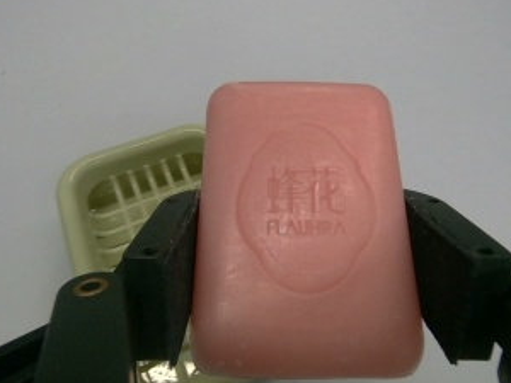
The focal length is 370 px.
[request] Length of the pink soap bar at pixel 307,305 (longest side), in millimeters? Number only.
[reply] 67
[request] I'd like to know the width of the pink soap bar at pixel 307,305. I need it in millimeters. Number only.
[reply] 47
[request] Find the depth of the pink soap bar at pixel 307,305. I need it in millimeters. Number only.
[reply] 76
